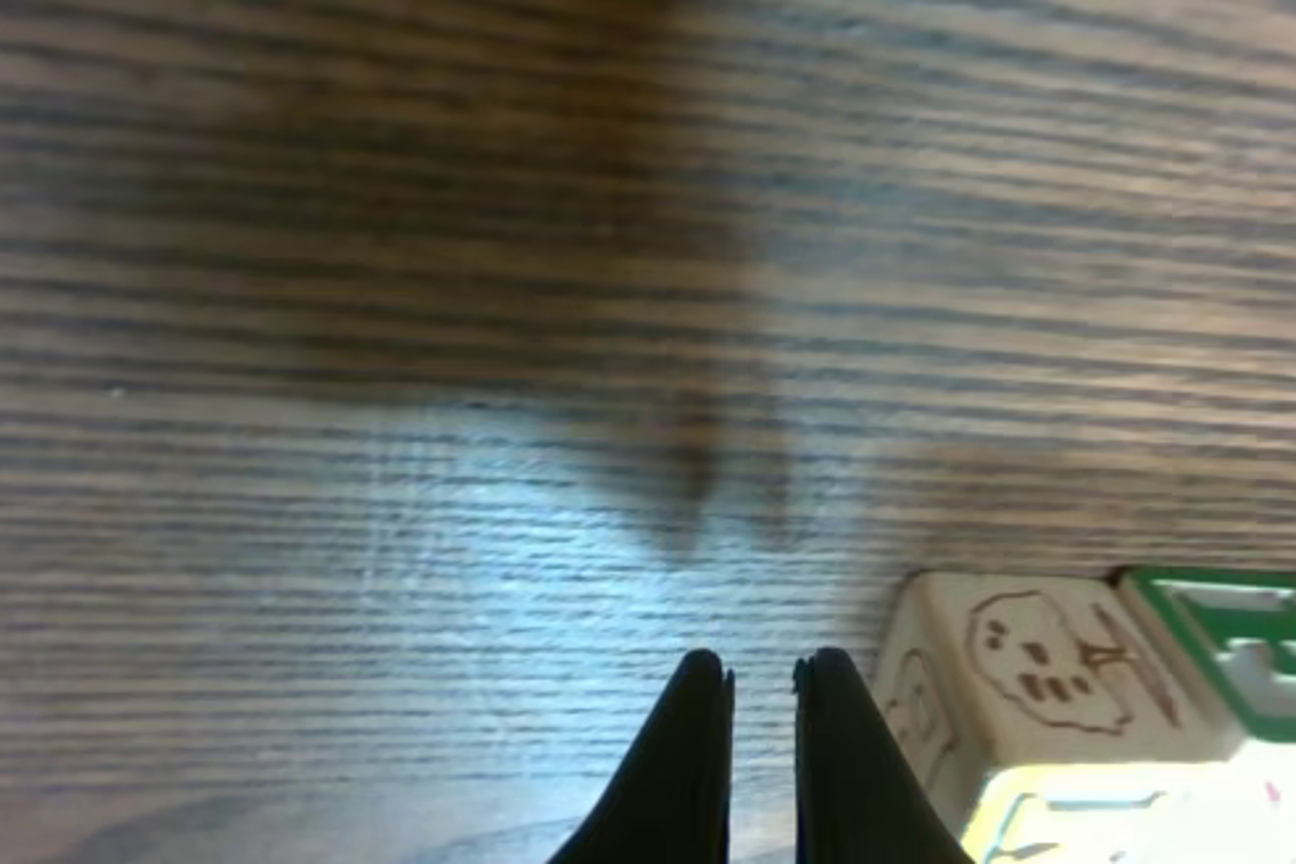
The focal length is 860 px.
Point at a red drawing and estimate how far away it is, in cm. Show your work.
Location: (1052, 670)
Edge pixels: (967, 645), (1159, 679)
Span in pixels = sqrt((1159 - 967)^2 + (679 - 645)^2) = 195 px
Real span: about 2.3 cm
Depth = focal length * real span / span in pixels = 860 * 2.3 / 195 = 10.1 cm
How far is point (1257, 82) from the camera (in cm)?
8.6
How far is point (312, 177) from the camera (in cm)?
7.8
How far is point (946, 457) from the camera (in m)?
0.105
